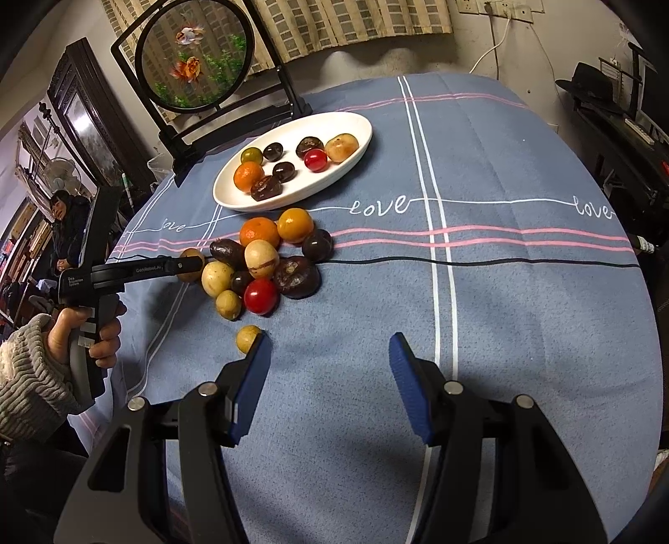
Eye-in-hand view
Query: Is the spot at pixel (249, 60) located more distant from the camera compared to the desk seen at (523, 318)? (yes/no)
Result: yes
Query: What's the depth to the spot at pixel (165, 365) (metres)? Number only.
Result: 0.233
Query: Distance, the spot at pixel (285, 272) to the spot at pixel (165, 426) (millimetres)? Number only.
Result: 178
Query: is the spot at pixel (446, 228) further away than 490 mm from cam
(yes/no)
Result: no
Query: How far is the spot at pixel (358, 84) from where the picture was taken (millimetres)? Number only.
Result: 506
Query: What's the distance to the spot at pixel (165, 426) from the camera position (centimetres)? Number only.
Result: 5.9
